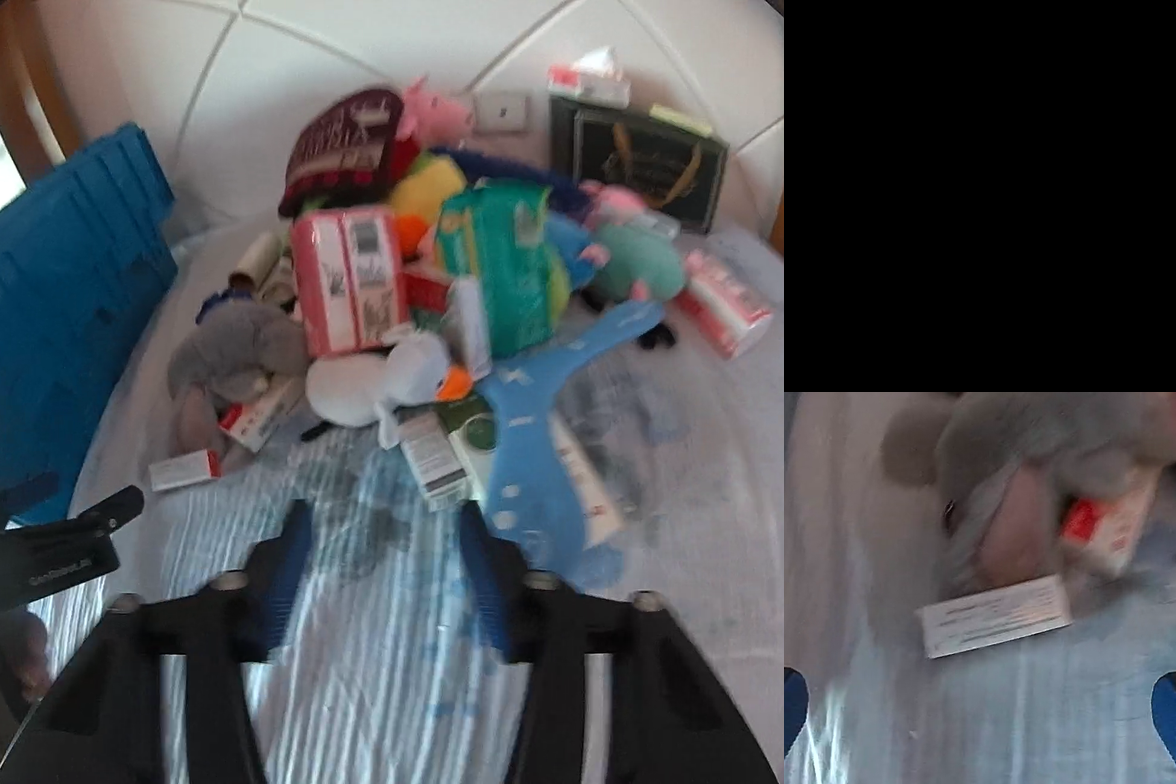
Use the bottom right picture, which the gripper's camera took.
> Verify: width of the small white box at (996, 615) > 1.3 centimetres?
Yes
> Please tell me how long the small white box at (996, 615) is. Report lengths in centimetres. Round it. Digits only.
8
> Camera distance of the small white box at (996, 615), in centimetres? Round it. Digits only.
21
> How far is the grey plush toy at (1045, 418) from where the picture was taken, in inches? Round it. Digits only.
8
